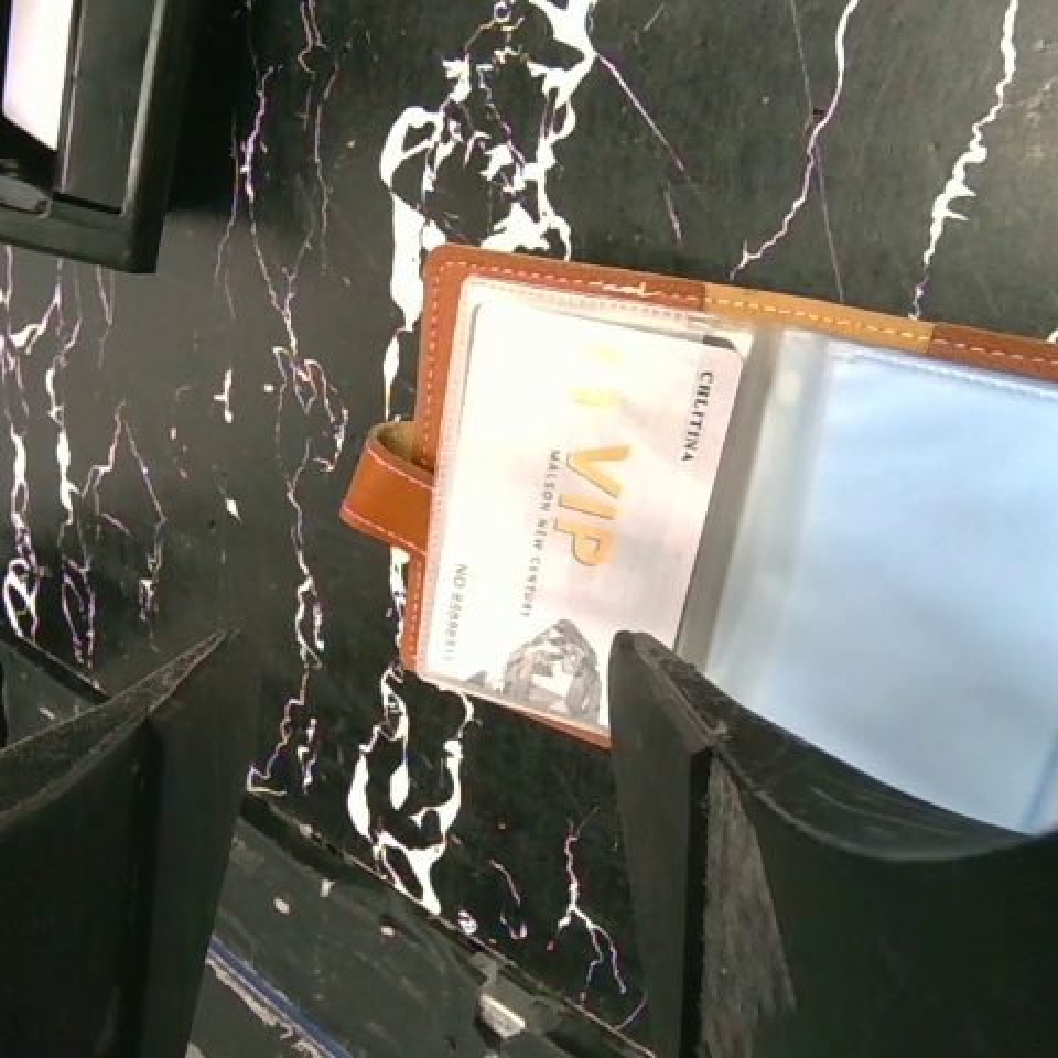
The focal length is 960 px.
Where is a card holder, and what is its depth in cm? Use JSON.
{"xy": [986, 605], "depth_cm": 15.8}
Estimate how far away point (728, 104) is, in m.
0.18
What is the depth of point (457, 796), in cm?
26.4
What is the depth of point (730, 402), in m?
0.18
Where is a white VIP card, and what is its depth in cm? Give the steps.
Location: (589, 417)
Edges: (437, 480), (696, 543)
Size in the image = √((696 - 437)² + (543 - 480)²) = 267 px
True size ≈ 5.7 cm
Distance = focal length × true size / size in the image = 960 × 5.7 / 267 = 20.5 cm
